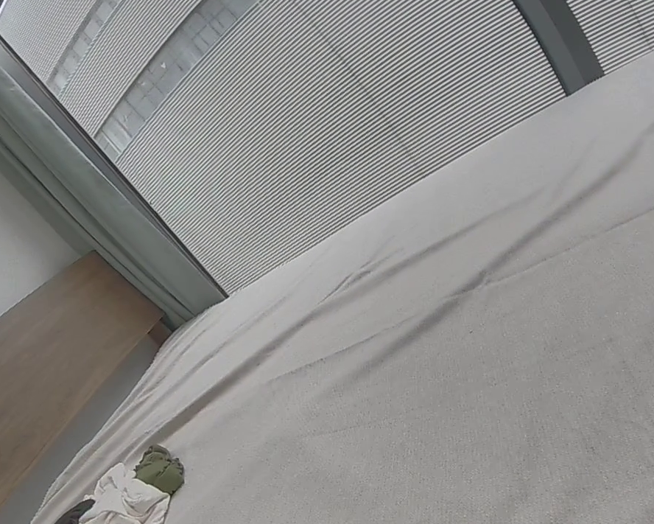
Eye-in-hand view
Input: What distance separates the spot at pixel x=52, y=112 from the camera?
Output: Approximately 119.6 centimetres.
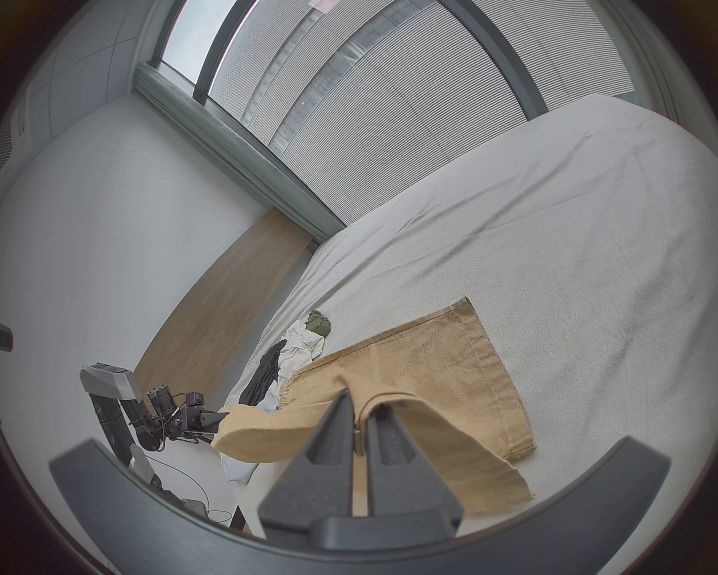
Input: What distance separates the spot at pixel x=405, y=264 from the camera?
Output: Approximately 48.9 centimetres.
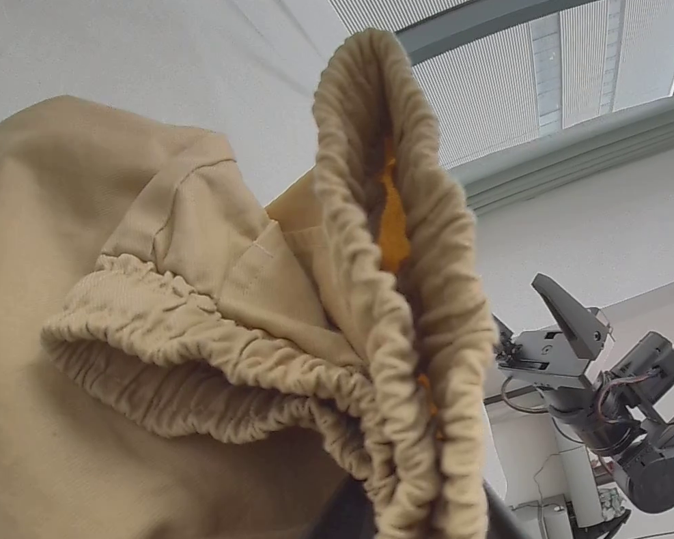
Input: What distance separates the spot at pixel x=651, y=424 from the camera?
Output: Approximately 23.4 centimetres.
